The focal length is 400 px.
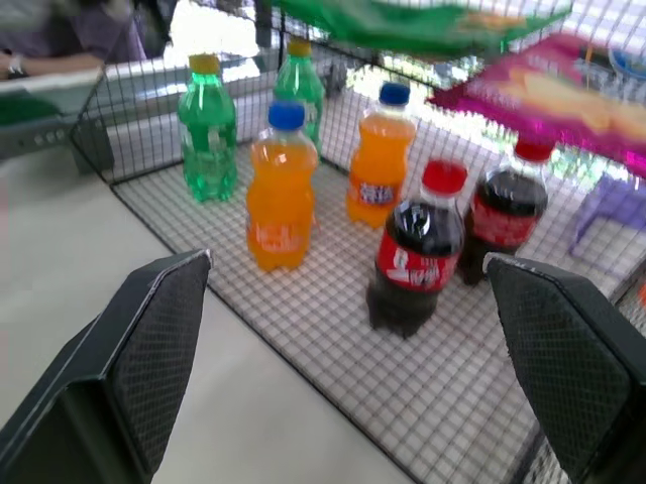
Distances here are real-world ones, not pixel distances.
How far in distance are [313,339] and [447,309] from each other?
0.136 metres

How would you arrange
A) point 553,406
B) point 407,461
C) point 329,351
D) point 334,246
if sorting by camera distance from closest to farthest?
point 553,406
point 407,461
point 329,351
point 334,246

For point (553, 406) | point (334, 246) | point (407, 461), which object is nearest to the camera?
point (553, 406)

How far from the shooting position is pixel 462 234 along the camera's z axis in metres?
0.294

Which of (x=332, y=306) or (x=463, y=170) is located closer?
(x=463, y=170)

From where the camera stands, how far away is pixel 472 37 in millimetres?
215

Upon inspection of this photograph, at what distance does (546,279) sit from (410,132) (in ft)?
1.086

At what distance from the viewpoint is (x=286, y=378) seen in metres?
0.303

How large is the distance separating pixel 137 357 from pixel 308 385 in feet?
0.840

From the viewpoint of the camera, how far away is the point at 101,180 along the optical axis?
1.525ft

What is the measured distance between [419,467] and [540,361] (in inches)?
8.92

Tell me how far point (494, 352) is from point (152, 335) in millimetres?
341

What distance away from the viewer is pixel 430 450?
0.899 ft

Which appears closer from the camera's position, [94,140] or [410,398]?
[410,398]

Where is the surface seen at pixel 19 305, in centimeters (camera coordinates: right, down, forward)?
(-24.5, 5.3, 32.3)

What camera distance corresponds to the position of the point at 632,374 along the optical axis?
0.056 metres

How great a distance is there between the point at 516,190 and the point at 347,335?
190mm

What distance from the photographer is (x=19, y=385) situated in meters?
0.272

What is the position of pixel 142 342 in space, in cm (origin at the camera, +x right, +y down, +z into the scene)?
(-2.8, 1.7, 6.4)

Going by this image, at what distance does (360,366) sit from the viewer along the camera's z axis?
32.0 centimetres

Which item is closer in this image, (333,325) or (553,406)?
(553,406)

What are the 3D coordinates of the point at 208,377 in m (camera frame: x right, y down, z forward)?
(-0.081, 0.102, 0.295)

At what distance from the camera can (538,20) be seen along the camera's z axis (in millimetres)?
295
